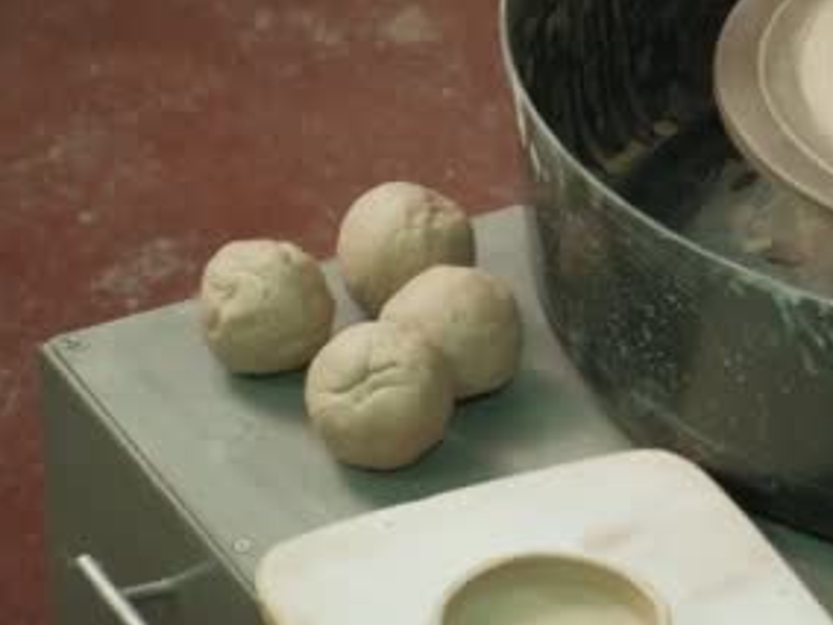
**From the camera, how far is the surface at x=778, y=406? Use feet.**
approximately 5.9 ft

**From the camera, how far is the clay ball at pixel x=379, y=394? Use feet.**
approximately 6.0 ft

**From the camera, how far is the surface at x=764, y=74? Use feet.**
approximately 6.4 ft

**From the camera, how far is the surface at x=271, y=476? Use feet.**
approximately 6.1 ft

**From the camera, how far is the surface at x=555, y=503? Use feet.**
approximately 5.8 ft

**Next, the distance between the clay ball at pixel x=379, y=394 and the surface at x=555, y=503. Use feet.**
approximately 0.4 ft

